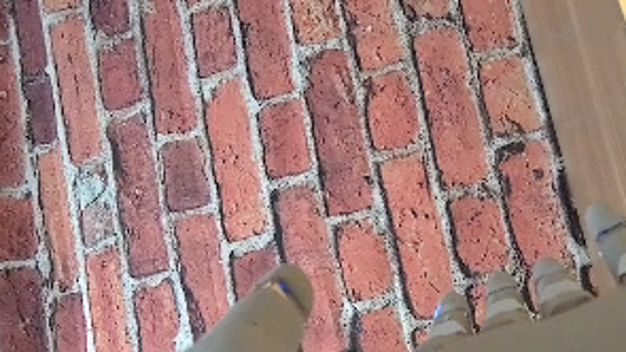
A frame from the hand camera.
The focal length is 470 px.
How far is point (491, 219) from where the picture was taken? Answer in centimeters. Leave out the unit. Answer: 50.0
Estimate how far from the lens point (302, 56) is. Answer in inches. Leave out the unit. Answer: 24.4
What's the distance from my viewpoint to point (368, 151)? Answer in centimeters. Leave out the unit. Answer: 56.7
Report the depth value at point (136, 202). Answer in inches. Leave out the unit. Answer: 26.6
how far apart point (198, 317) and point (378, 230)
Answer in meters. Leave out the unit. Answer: 0.242
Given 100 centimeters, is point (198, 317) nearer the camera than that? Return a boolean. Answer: true
